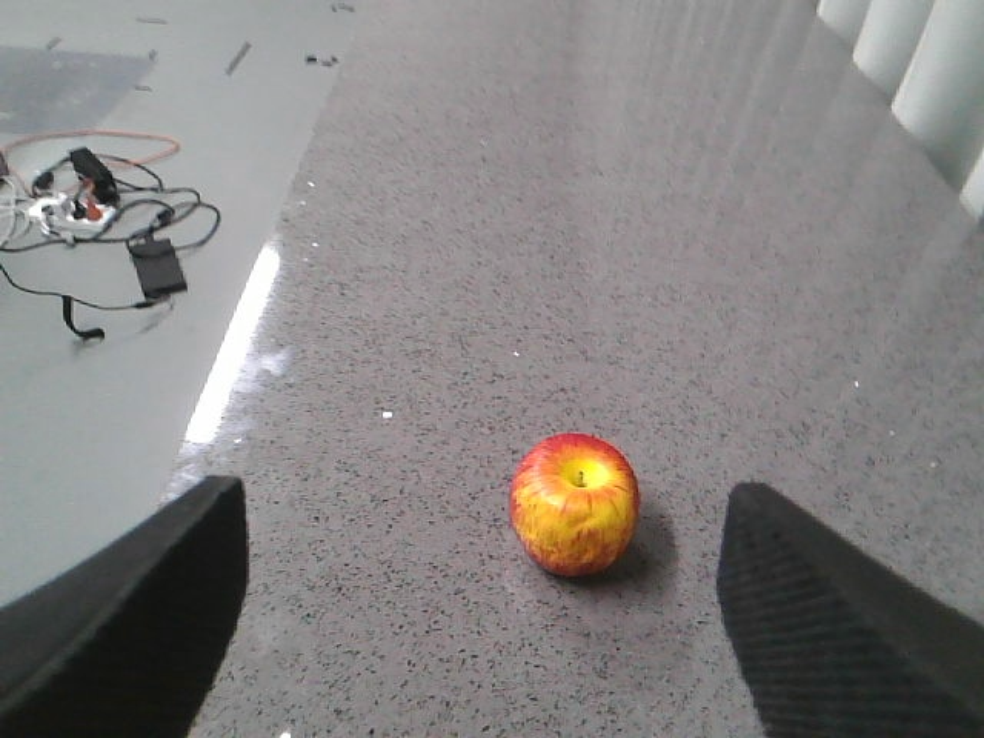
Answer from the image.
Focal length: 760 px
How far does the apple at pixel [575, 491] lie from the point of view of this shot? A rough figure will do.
16 inches

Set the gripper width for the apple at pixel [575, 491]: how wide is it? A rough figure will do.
3 inches

